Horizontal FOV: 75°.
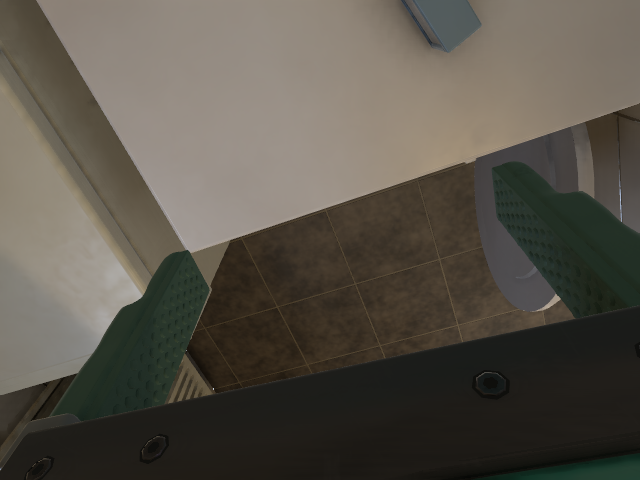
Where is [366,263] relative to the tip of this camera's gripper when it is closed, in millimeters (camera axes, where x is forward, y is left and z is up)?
(1321, -158, -86)

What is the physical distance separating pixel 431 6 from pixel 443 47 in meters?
0.030

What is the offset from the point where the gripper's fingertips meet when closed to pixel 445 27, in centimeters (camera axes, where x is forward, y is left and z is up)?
(15.5, -8.6, 15.4)

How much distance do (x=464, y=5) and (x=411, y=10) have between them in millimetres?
58

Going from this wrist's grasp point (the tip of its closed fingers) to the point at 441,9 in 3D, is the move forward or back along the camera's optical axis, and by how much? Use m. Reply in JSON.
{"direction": "forward", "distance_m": 0.149}

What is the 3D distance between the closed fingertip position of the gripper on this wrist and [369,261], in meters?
1.330

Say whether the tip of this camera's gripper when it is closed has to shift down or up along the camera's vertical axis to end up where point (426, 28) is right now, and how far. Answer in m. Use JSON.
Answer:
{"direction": "up", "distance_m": 0.170}

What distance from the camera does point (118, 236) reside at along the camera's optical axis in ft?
1.552

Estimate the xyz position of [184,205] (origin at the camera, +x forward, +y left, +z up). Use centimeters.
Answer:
(44.2, 14.4, 3.7)

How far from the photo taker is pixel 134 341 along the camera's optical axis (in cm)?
11.4

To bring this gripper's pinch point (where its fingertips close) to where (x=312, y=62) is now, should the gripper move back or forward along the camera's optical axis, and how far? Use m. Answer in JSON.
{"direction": "forward", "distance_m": 0.221}

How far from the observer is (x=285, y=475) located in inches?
2.11

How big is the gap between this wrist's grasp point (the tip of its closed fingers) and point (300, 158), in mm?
275

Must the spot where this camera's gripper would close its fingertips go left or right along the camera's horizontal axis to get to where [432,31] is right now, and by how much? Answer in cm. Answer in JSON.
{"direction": "right", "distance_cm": 7.8}

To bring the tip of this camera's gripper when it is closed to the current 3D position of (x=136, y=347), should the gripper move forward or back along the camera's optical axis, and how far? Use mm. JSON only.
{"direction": "back", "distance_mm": 40}

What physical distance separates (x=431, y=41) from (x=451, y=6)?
2.23 inches

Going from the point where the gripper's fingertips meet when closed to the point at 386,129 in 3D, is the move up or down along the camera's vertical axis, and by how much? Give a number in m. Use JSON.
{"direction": "up", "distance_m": 0.104}

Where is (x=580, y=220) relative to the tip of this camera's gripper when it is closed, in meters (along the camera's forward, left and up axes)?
(-0.053, -0.055, 0.002)

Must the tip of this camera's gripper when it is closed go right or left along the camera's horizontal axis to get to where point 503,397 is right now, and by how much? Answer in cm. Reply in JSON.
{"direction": "right", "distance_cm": 1.7}

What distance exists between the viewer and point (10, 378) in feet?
1.853
